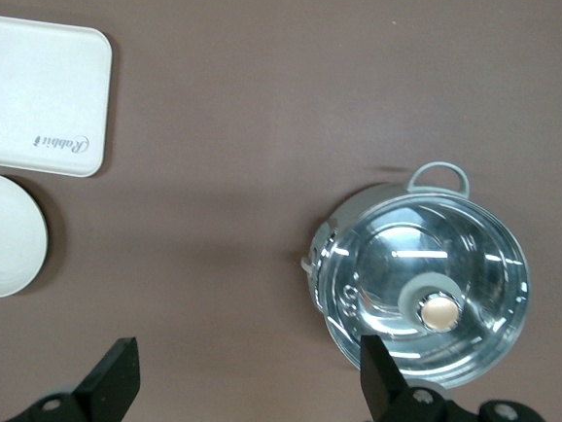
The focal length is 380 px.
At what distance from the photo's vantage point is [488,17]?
52.4cm

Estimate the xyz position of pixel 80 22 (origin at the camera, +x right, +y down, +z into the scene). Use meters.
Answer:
(-0.301, -0.282, 0.549)

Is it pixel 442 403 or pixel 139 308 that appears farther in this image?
pixel 139 308

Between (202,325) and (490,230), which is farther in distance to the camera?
(202,325)

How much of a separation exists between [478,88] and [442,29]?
9.9 centimetres

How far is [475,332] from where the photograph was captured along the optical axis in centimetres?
48.2

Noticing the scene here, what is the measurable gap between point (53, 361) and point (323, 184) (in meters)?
0.535

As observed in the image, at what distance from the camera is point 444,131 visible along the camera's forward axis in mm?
547

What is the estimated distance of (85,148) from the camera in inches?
22.48

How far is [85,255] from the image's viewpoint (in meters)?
0.597

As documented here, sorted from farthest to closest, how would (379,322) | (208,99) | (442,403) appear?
(208,99), (379,322), (442,403)

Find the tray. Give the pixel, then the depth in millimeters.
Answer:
(30, 92), 563 millimeters

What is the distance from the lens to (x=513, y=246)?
0.438 metres

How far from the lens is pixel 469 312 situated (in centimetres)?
50.4

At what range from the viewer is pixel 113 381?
0.125 metres

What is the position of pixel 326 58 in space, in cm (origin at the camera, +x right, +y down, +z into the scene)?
(6.5, -22.0, 54.1)

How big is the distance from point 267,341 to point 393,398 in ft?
1.690

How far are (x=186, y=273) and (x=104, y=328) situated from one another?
169mm
